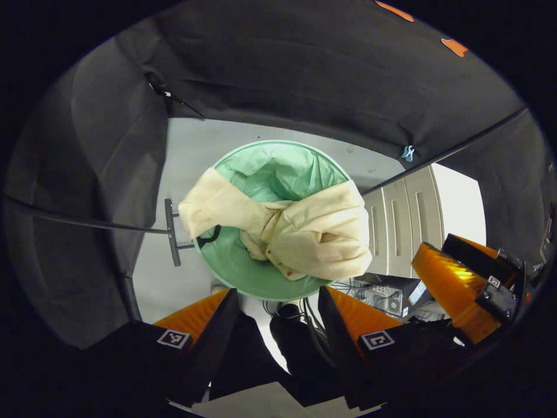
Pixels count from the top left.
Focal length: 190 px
(1) Please compare the spot at (426, 239) and the spot at (375, 277) and say which is nearer to the camera.
Solution: The spot at (426, 239).
(2) How far is it from the spot at (135, 238) over to the spot at (375, 277)? (Unit: cm)
Solution: 106.7 centimeters.
(3) Camera-to-spot at (274, 105) range? (Unit: cm)
Solution: 78.2 centimeters.
(4) Tell me which of the spot at (135, 238) and the spot at (396, 164) is more distant from the lens.
Solution: The spot at (396, 164).
(5) What's the distance to the spot at (147, 267) from the camera position? (Unit: cm)
Solution: 64.5 centimeters.
(6) Give me the range from the camera to the spot at (219, 185). (Unit: cm)
Solution: 35.5 centimeters.
(7) How far do you reckon the spot at (396, 164) is from the spot at (426, 239)? (Unit: cm)
Solution: 85.6 centimeters.
